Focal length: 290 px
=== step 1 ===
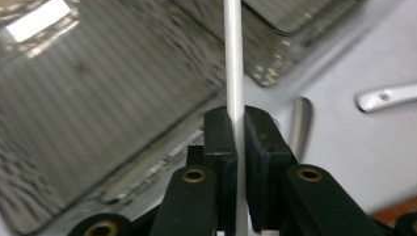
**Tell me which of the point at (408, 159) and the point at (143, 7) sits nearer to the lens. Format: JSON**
{"result": "point at (408, 159)"}

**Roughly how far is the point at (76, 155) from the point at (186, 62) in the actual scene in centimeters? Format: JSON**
{"result_cm": 12.2}

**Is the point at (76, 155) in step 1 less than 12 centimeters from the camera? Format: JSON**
{"result": false}

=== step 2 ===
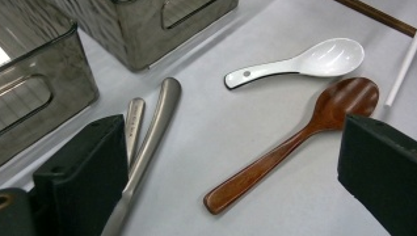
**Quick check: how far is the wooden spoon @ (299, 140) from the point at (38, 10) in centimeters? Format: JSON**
{"result_cm": 22.6}

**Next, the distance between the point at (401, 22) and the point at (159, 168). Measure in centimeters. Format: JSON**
{"result_cm": 31.9}

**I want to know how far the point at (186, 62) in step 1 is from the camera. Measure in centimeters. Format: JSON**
{"result_cm": 25.9}

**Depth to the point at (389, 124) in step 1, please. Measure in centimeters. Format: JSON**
{"result_cm": 23.9}

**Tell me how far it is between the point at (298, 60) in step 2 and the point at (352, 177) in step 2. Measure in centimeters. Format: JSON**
{"result_cm": 19.2}

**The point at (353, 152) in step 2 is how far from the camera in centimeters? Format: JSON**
{"result_cm": 9.0}

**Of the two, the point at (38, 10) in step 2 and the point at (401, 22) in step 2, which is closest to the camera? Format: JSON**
{"result": "point at (38, 10) in step 2"}

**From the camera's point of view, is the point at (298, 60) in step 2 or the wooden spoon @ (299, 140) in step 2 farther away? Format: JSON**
{"result": "point at (298, 60) in step 2"}

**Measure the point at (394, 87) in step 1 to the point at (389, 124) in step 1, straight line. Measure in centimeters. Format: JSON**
{"result_cm": 3.2}

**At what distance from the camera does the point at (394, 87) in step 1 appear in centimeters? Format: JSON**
{"result_cm": 23.9}

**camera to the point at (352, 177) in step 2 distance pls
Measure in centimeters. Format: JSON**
{"result_cm": 9.1}

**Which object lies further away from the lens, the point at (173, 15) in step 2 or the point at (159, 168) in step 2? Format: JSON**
{"result": "point at (173, 15) in step 2"}

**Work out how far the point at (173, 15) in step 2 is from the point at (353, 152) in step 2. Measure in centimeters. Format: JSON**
{"result_cm": 25.4}

